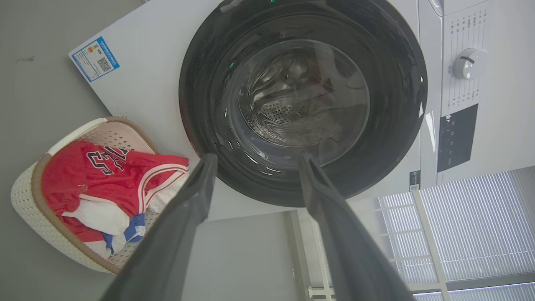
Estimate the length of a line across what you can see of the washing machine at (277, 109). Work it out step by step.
Real span ~ 87.7 cm
Endpoints: (108, 109), (480, 109)
Span in the image = 480 - 108 = 372 px
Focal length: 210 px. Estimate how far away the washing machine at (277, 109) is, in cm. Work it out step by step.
Distance from the camera = focal length * real span / span in the image = 210 * 87.7 / 372 = 49.5 cm
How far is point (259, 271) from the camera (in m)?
1.11
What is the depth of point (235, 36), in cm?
36.7
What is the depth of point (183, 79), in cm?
41.6
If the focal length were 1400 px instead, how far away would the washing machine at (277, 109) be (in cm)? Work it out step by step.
Distance from the camera = focal length * real span / span in the image = 1400 * 87.7 / 372 = 330.1 cm
